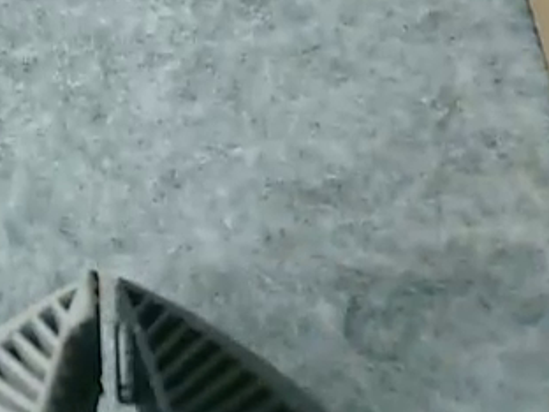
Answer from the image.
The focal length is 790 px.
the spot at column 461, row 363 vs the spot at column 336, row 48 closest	The spot at column 461, row 363.
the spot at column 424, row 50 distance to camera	0.230 m.
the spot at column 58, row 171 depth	0.204 m.
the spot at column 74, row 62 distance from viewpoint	0.219 m.
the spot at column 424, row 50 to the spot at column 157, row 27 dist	0.077 m.
